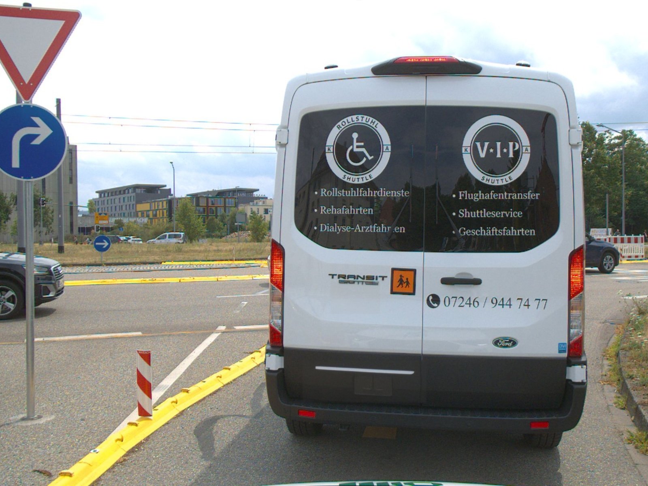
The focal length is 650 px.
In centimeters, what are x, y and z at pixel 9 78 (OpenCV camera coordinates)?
(-266, -133, 568)

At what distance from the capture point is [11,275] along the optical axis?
11.5 m

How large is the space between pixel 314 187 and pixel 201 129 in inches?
1370

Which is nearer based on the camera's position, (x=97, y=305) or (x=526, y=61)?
(x=526, y=61)

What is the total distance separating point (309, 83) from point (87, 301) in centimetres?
1103

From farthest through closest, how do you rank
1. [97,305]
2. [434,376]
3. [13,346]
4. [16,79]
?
[97,305] → [13,346] → [16,79] → [434,376]

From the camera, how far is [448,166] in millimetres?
3758

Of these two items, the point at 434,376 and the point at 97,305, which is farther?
the point at 97,305

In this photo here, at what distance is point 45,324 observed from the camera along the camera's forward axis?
1070 cm

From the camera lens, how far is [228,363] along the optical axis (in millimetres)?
7508

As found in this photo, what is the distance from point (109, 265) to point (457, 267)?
21.7m

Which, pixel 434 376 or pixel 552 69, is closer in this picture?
pixel 434 376

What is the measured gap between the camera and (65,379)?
691cm

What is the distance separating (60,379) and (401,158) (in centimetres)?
470

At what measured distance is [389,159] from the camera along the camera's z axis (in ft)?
12.6

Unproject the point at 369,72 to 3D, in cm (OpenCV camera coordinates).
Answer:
(28, -98, 395)

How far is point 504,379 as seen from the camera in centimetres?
368

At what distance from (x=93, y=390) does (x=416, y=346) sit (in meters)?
3.88

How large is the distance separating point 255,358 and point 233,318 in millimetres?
3929

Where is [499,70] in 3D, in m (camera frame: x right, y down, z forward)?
(1.05, -0.98, 3.85)

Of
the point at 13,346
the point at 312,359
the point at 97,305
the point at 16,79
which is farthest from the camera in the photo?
the point at 97,305

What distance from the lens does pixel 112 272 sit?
71.2ft

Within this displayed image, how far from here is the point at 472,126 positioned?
3.83 metres
